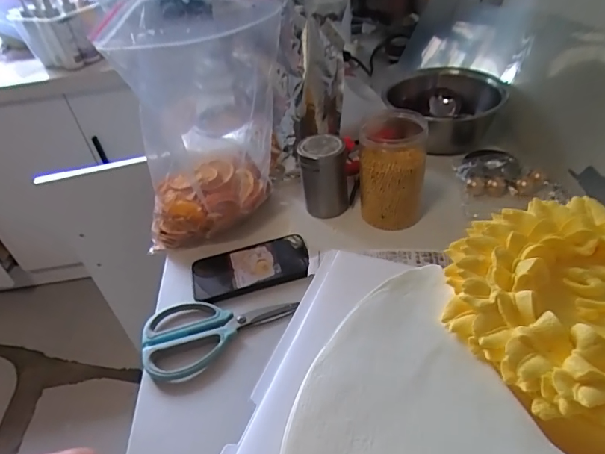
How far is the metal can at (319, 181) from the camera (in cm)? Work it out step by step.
Edges: (319, 134), (327, 219)
Real size ~ 11.8 cm
Size in pixels = sqrt((327 - 319)**2 + (219 - 134)**2) = 85 px
Focal length ~ 430 px
Depth = focal length * real size / size in pixels = 430 * 11.8 / 85 = 59.7 cm
